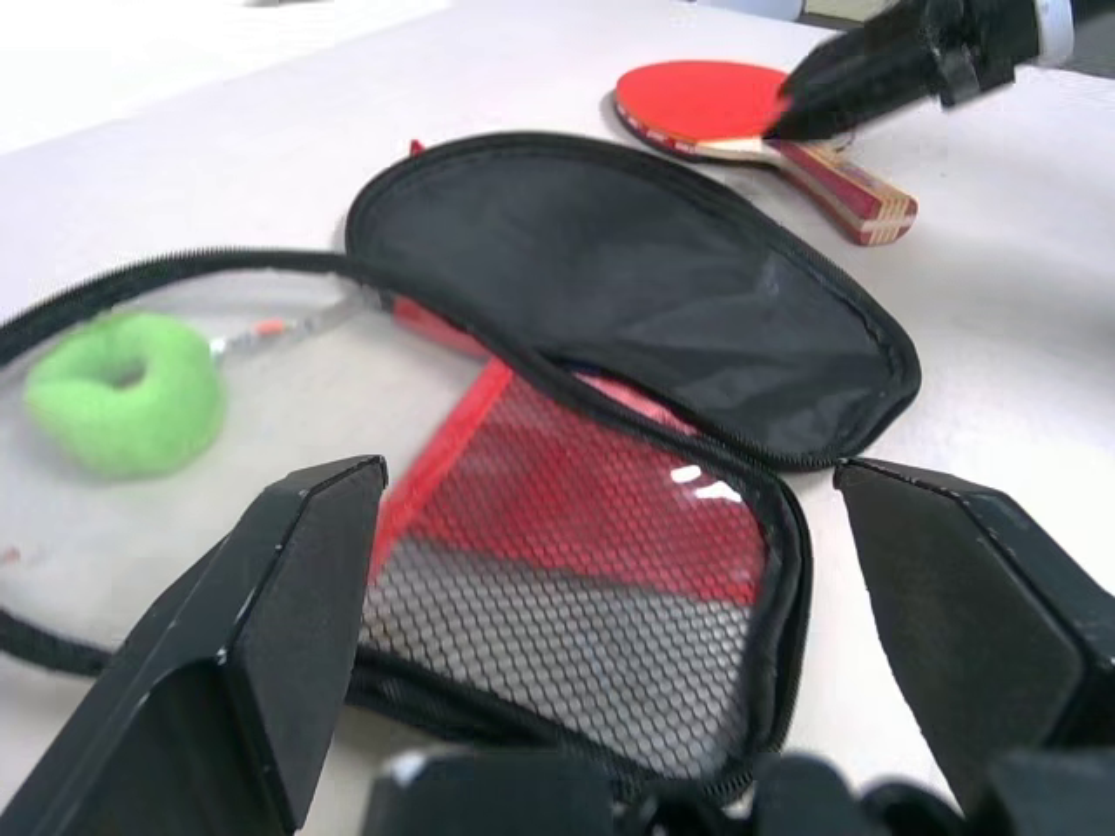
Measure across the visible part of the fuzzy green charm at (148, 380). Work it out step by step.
Actual span ≈ 4.6 cm
Opposite edges: (69, 454), (197, 335)
Apparent span = sqrt((197 - 69)^2 + (454 - 335)^2) = 175 px
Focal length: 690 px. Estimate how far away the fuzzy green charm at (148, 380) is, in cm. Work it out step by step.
Distance = focal length * actual span / apparent span = 690 * 4.6 / 175 = 18.1 cm
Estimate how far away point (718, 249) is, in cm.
31.3
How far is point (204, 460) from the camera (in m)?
0.18
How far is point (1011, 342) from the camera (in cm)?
29.1
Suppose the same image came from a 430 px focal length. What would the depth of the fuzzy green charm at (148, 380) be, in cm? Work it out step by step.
Distance = focal length * actual span / apparent span = 430 * 4.6 / 175 = 11.3 cm
